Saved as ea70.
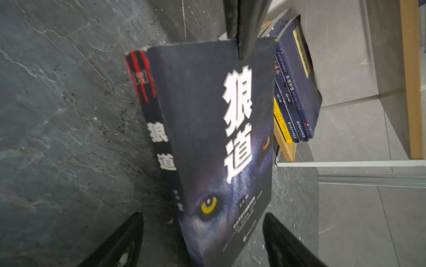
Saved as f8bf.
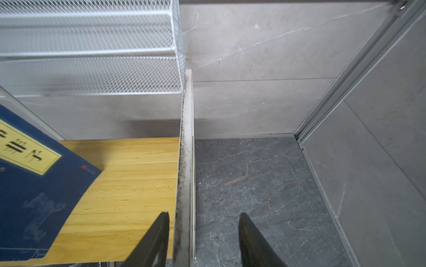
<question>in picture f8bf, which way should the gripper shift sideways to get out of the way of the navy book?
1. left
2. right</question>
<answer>2</answer>
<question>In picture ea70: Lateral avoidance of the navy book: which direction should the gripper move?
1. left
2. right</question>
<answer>1</answer>
